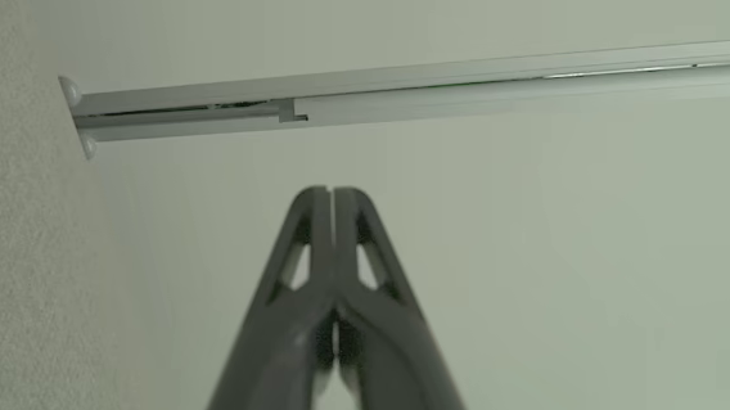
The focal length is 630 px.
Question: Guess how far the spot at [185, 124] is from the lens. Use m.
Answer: 0.757 m

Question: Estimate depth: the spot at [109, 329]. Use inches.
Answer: 16.3 in

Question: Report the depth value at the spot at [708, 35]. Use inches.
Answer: 29.2 in

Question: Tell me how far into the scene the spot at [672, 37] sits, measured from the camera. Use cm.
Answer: 74.0 cm

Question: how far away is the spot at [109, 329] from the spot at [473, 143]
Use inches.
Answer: 20.5 in

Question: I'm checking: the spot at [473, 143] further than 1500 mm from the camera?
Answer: no

